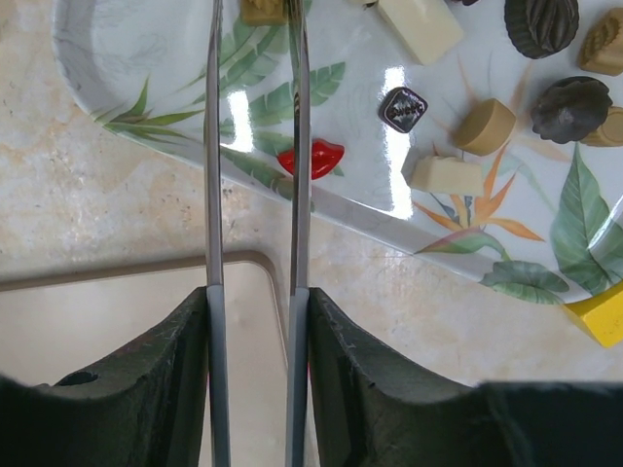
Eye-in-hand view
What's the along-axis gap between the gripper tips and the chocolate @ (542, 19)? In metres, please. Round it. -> That'd be 0.10 m.
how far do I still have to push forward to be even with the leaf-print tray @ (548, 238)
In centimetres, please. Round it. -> 6 cm.
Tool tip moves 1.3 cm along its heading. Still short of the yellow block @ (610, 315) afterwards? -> yes
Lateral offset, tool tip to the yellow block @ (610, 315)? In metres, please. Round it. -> It comes to 0.18 m to the right.
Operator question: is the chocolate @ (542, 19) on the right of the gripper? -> yes
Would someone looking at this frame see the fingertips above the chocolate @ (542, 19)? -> No.
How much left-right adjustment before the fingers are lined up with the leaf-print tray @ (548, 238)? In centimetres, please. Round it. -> 15 cm to the right or so.
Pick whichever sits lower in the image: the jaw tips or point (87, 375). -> In the image, point (87, 375) appears lower than the jaw tips.
